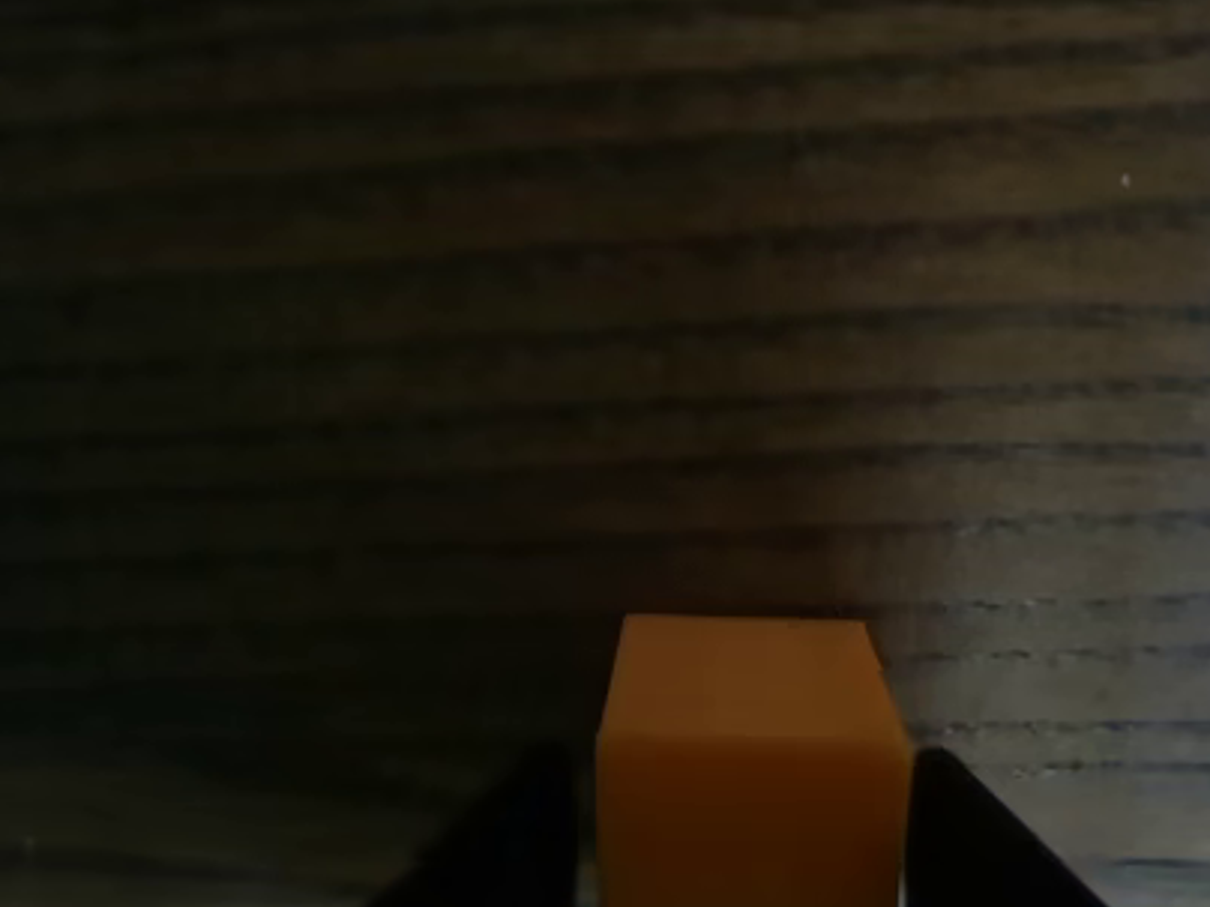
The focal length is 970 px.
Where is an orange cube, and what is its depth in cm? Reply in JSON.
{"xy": [756, 755], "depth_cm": 7.7}
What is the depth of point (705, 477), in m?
0.101
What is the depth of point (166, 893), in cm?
10.9
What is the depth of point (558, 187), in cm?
9.4
